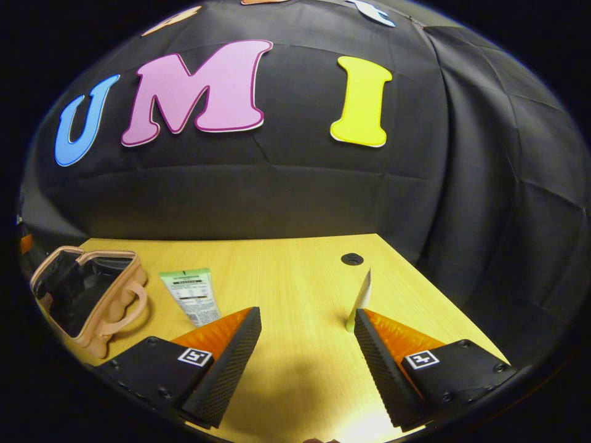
the wooden table at (293, 271) depth estimate (meters)	0.41
distance the pale green skin care tube at (189, 295) to the spot at (231, 320) (meters)	0.08
which nearer the pale green skin care tube at (189, 295) vs the spot at (231, 320)	spot at (231, 320)
